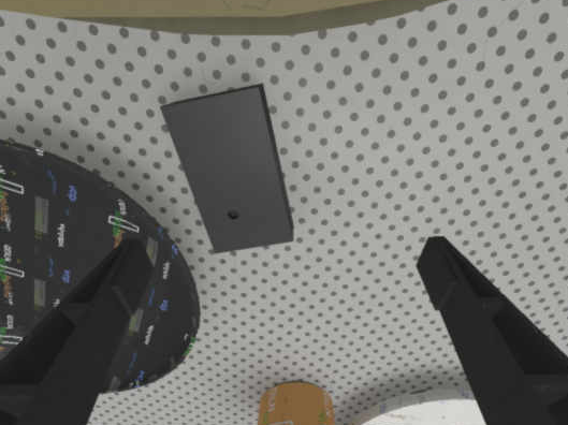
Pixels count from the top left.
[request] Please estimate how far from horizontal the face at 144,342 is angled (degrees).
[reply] about 25°
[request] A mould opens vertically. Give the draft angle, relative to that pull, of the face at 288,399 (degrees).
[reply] about 0°
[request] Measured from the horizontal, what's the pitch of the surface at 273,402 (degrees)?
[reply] about 90°
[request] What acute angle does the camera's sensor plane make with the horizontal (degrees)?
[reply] about 27°
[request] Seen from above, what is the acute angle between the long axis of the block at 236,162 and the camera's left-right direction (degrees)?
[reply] about 78°
